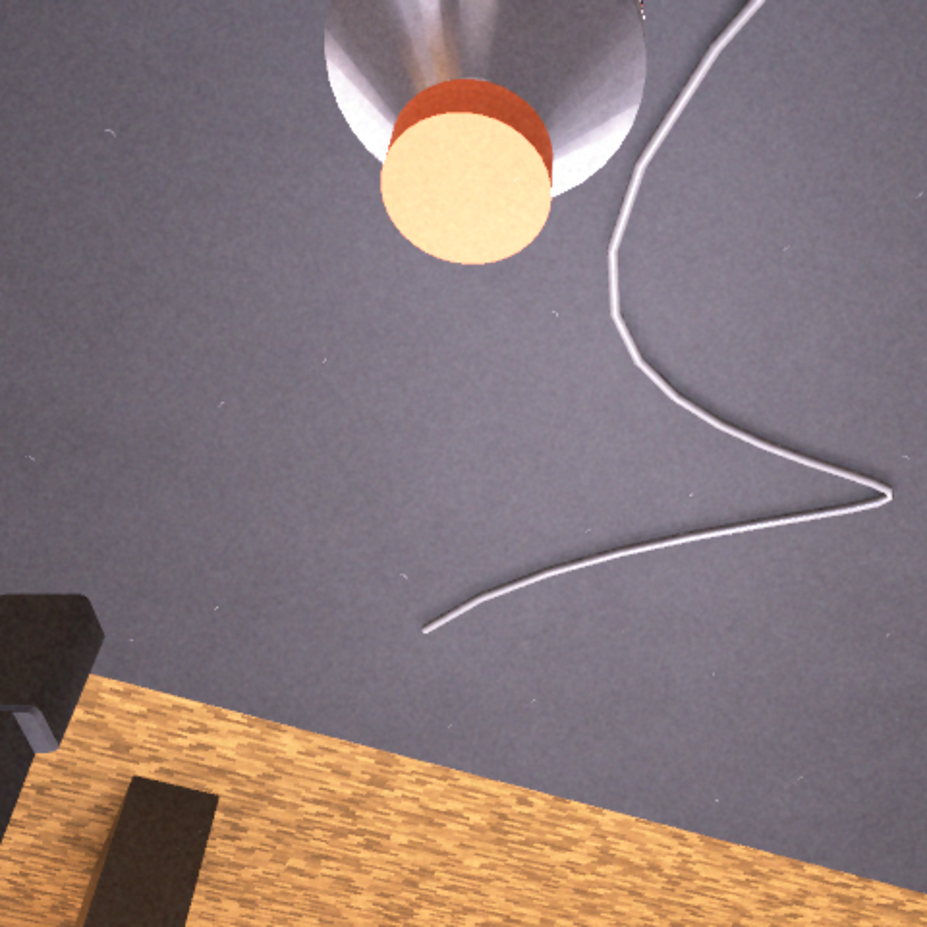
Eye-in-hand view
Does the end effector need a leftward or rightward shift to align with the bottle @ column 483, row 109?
left
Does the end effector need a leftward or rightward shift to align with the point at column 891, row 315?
right
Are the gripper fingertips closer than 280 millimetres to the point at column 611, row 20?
Yes
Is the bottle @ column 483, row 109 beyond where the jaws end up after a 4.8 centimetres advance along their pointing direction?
Yes
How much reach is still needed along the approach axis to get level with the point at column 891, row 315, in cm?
28.4
